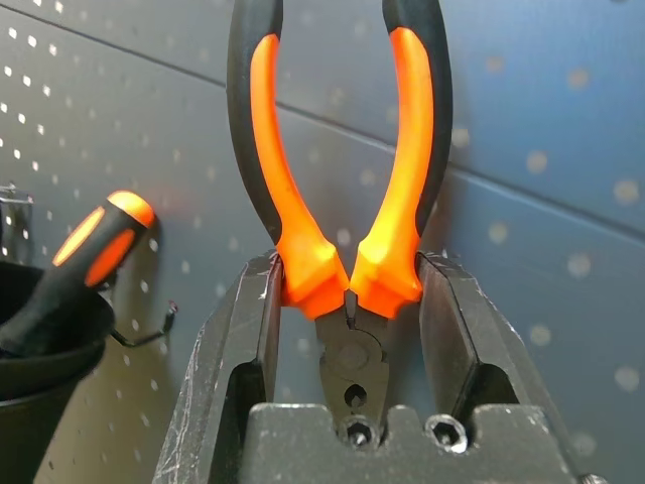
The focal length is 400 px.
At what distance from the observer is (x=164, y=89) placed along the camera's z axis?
205 mm

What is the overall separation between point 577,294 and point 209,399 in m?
0.111

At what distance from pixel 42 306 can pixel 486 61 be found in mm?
205

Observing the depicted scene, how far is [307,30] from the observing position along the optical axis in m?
0.162

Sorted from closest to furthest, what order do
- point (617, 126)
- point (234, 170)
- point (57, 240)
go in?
point (617, 126) < point (234, 170) < point (57, 240)

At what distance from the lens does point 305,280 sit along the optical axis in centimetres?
13.7

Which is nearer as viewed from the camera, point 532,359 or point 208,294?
point 532,359

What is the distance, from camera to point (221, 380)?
8.4 cm

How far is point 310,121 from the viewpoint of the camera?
0.539 feet

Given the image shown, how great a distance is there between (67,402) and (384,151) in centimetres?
16.7

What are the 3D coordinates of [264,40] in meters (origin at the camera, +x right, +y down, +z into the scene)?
(-0.015, -0.060, 0.118)

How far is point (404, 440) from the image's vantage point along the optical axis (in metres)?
0.066

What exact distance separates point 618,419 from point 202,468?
121 mm

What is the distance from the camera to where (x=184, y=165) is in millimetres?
201

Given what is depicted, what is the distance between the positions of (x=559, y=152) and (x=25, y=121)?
1.047 ft

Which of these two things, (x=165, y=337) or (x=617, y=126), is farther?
(x=165, y=337)

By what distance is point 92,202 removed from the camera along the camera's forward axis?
0.242 meters

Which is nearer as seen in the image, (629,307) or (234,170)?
(629,307)

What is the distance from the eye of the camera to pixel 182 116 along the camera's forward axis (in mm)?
200

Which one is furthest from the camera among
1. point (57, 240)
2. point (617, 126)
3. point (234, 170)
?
point (57, 240)

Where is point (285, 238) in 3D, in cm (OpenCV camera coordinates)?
(-1.0, -0.2, 13.5)

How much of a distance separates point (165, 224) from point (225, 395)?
0.149m

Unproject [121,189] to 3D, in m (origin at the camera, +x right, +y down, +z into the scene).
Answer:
(-0.111, -0.031, 0.227)
